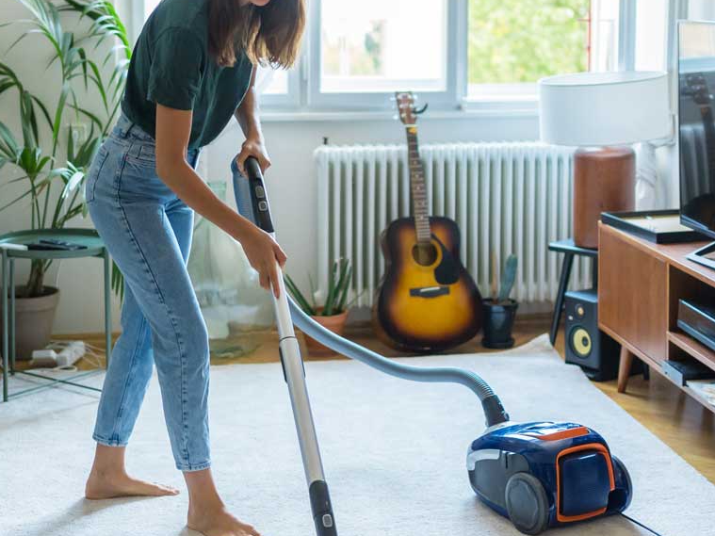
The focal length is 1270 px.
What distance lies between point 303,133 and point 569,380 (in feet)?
4.75

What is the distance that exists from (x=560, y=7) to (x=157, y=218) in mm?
2850

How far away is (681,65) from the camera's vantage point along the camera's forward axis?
3712 millimetres

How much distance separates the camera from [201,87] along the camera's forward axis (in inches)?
104

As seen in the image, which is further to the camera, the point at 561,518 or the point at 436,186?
the point at 436,186

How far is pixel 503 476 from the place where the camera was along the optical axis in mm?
2933

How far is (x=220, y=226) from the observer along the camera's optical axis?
247 cm

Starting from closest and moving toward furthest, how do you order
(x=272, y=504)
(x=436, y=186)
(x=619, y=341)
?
(x=272, y=504) < (x=619, y=341) < (x=436, y=186)

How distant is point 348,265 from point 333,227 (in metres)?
0.15

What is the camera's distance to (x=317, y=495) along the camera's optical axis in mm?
2244

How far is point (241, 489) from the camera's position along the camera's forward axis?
3.22 m

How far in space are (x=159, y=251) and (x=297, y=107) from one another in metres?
2.29

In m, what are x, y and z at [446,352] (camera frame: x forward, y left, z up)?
(4.60, -0.32, -0.31)

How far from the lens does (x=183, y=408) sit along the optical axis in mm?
2778

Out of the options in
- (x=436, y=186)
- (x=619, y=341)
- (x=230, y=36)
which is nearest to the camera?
(x=230, y=36)

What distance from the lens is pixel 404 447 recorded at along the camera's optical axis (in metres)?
3.53

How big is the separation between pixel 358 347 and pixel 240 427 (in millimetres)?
703

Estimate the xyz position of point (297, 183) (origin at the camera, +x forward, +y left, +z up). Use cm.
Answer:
(488, 23, 32)

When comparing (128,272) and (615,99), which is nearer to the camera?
(128,272)

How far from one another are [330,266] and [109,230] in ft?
7.14

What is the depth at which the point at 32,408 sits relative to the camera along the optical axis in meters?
3.93

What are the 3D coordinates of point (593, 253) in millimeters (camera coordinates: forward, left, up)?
(4294, -799, 48)

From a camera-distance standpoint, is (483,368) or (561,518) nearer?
(561,518)
